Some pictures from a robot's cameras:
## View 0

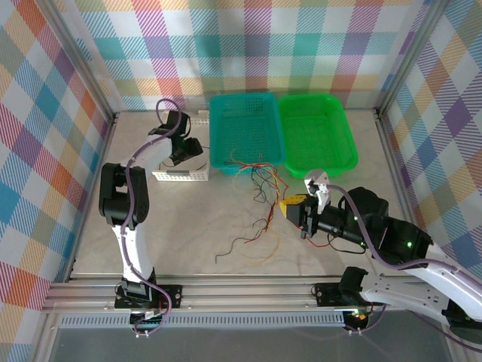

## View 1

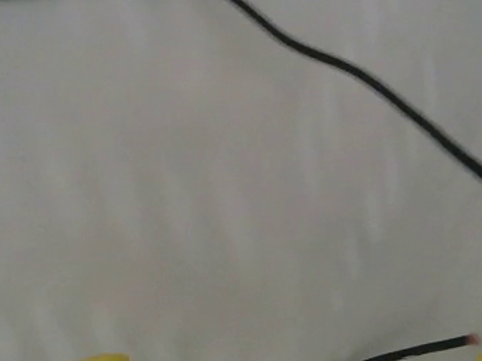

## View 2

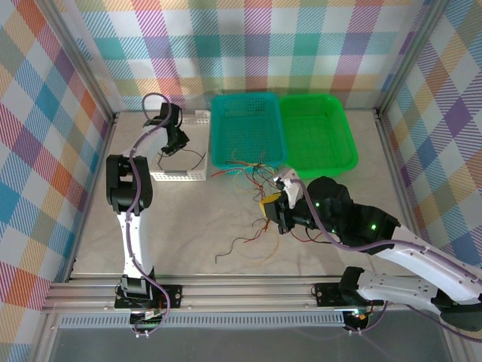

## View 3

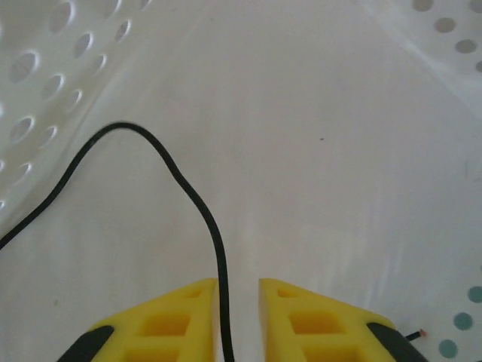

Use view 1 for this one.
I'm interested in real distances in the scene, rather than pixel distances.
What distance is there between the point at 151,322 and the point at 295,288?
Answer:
Close to 3.9cm.
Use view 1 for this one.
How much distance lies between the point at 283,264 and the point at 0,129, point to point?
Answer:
That's roughly 7.9cm.
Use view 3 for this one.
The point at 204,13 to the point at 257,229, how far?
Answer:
I get 9.6cm.
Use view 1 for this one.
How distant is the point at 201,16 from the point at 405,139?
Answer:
Somewhere around 6.6cm.
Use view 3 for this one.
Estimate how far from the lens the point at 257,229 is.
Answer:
The depth is 13.5cm.
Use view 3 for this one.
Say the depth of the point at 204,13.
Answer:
It's 12.5cm away.
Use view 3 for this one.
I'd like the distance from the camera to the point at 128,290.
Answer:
I'd estimate 12.5cm.
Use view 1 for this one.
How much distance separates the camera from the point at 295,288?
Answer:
Roughly 15.4cm from the viewpoint.
